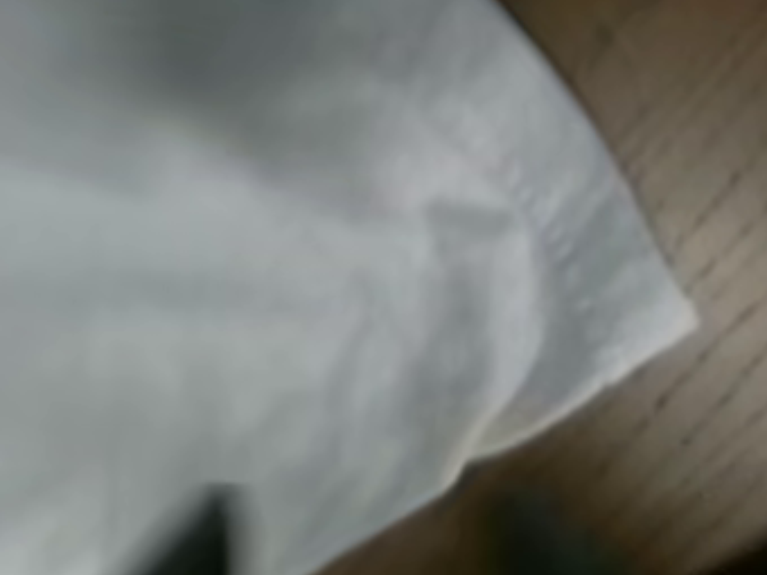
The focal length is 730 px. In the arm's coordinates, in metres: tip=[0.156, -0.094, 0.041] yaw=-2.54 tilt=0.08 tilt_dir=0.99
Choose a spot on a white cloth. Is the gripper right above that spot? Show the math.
White cloth: at (140, 208)
Spot straight below the gripper: (386, 314)
Error right in the picture ≈ -0.049 m
Error up in the picture ≈ 0.021 m
Picture right, in the arm's axes = (cos(yaw), sin(yaw)) = (cos(-2.54), sin(-2.54)) = (-0.824, -0.566)
Picture up, in the arm's axes = (-sin(yaw), cos(yaw)) = (0.566, -0.824)
Move = error right × picture right + error up × picture up = -0.049 × (-0.824, -0.566) + 0.021 × (0.566, -0.824) = (0.052, 0.010) m
New position = tip + move = (0.156, -0.094) + (0.052, 0.010) = (0.208, -0.084) m
Distance to move = √(0.052² + 0.010²) = 0.053 m
Lined up (within 0.02 m)? 0.053 ≥ 0.02, so no
